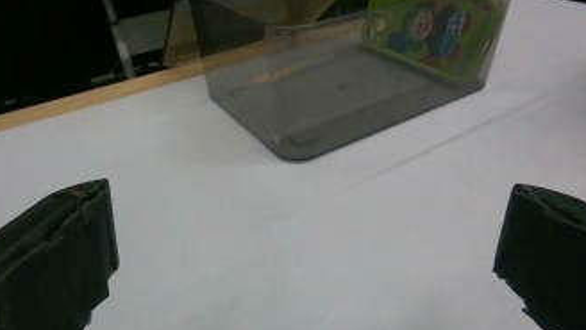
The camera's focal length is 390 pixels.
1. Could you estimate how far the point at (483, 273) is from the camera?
approx. 20.5 centimeters
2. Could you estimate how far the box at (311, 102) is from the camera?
approx. 26.5 centimeters
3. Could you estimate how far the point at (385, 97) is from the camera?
approx. 30.2 centimeters
